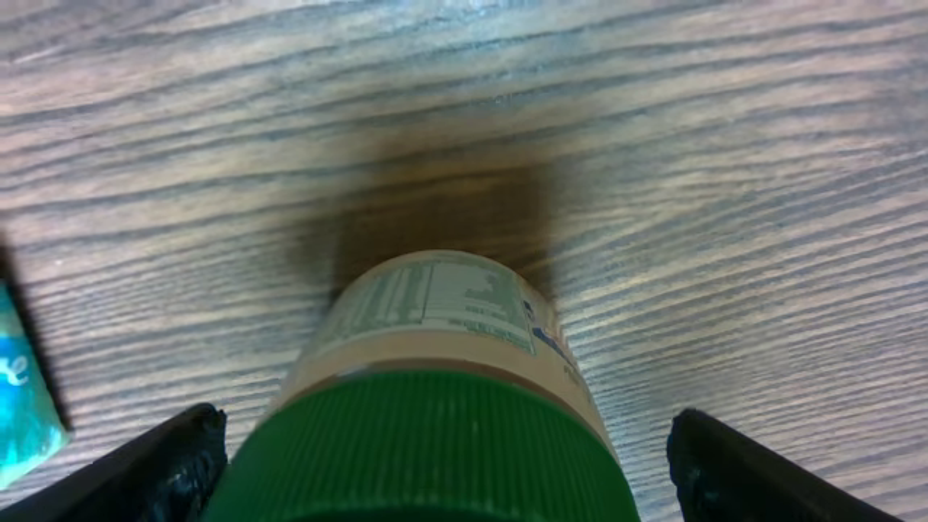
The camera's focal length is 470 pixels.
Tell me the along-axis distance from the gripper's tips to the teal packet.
24 millimeters or so.
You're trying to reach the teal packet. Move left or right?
Left!
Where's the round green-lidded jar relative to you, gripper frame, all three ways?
3 millimeters left, 27 millimeters up and 25 millimeters back from the fingertips.
